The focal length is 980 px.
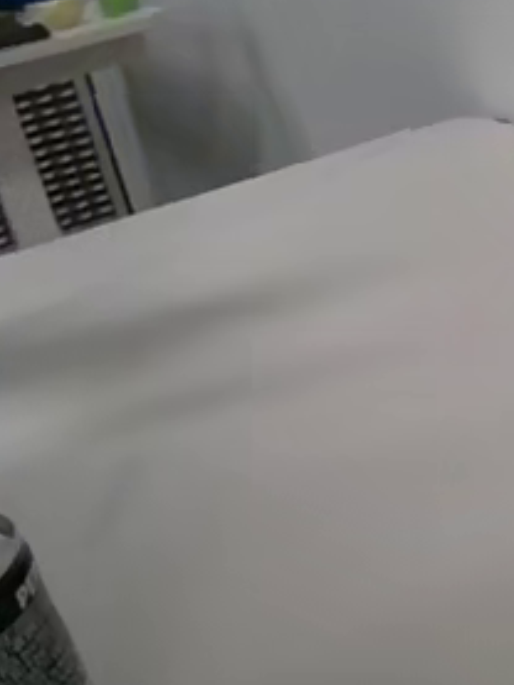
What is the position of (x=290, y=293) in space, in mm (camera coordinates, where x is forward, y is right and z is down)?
(691, 24, -33)

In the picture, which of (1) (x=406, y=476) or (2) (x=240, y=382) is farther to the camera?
(2) (x=240, y=382)

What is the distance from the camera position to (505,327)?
1.829 feet

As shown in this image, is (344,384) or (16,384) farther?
(16,384)

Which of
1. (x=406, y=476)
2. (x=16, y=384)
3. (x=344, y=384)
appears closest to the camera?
(x=406, y=476)

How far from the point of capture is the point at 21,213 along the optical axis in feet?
5.84

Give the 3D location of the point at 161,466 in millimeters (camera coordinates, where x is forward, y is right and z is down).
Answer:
(502, -48, 64)

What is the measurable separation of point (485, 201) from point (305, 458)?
38.1 cm

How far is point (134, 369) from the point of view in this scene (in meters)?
0.63

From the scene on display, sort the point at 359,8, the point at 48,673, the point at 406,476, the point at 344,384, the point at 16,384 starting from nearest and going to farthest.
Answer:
1. the point at 48,673
2. the point at 406,476
3. the point at 344,384
4. the point at 16,384
5. the point at 359,8

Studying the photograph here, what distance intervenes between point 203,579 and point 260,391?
17.2 centimetres

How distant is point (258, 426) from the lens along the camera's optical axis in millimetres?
518

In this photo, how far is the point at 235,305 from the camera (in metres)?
0.69

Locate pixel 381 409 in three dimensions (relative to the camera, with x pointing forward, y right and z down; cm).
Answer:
(50.3, 6.5, 3.5)

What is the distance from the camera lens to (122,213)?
3.82 metres

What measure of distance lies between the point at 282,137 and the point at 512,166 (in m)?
0.93

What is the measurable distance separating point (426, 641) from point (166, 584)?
12.1 cm

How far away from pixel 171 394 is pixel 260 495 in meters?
0.14

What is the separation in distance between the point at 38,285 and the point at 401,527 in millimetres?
521

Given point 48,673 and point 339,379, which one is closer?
point 48,673

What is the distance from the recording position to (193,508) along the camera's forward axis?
1.500ft

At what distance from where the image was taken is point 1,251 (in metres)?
3.71

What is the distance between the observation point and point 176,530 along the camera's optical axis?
44.2 cm
